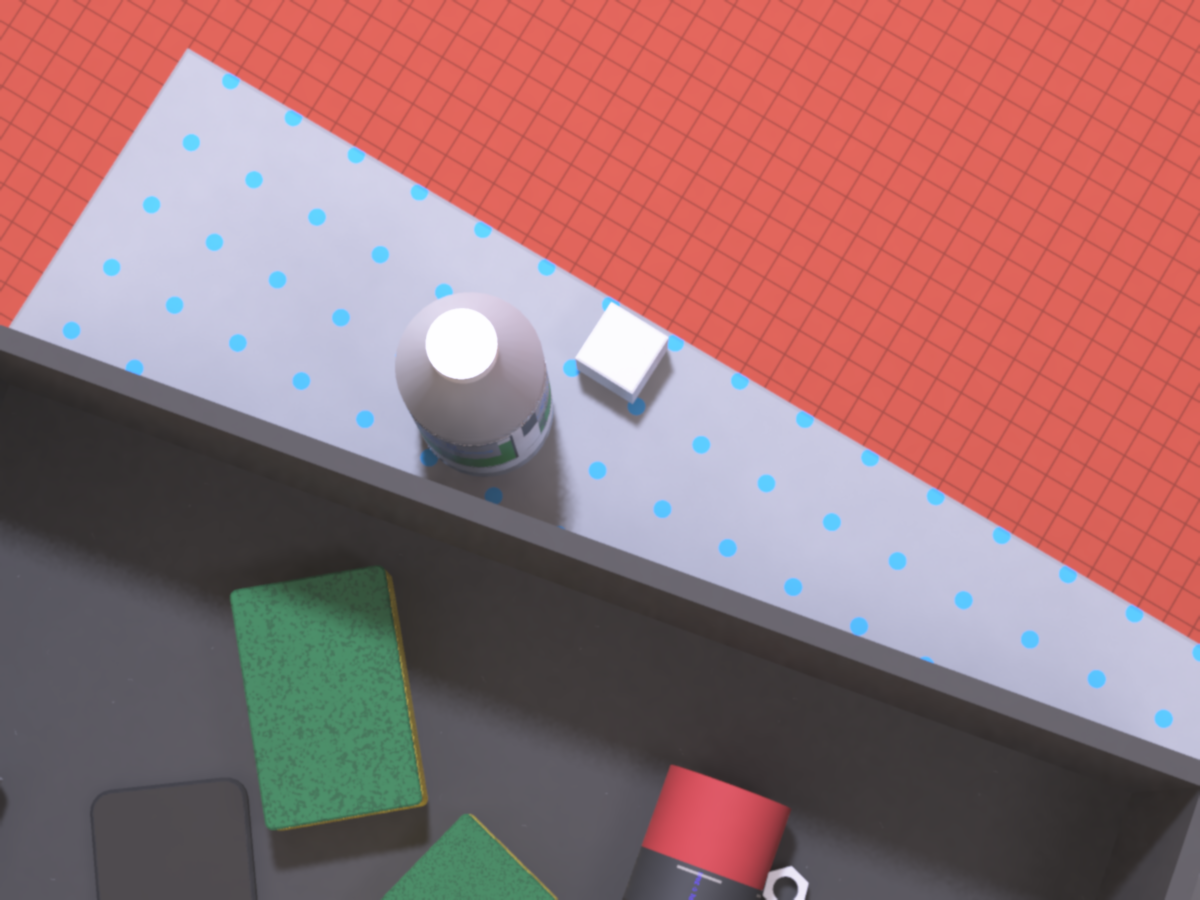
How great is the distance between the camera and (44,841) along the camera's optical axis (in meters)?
1.310

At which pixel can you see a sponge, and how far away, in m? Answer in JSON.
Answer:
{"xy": [328, 698], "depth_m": 1.278}

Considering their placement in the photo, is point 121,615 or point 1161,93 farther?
point 1161,93

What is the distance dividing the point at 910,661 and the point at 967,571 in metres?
0.184

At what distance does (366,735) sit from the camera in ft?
4.186

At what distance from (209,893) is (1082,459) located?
1.149 meters

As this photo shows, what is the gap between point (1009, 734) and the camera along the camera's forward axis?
1232mm

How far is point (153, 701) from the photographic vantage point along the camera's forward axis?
1.319 meters

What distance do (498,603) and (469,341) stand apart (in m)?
0.202

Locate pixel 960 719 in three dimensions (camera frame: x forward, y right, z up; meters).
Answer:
(1.248, 0.165, -0.123)

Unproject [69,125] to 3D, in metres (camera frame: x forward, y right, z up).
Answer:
(2.318, -0.450, 0.275)

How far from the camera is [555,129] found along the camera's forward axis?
231.1cm

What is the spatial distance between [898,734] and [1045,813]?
79 millimetres

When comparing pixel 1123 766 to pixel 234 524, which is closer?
pixel 1123 766

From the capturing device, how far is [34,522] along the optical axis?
1.332 m

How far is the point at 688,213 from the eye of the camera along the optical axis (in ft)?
7.542

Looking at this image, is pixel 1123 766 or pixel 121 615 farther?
pixel 121 615

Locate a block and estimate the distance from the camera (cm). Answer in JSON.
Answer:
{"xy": [621, 353], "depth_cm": 130.9}

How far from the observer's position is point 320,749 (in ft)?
4.184
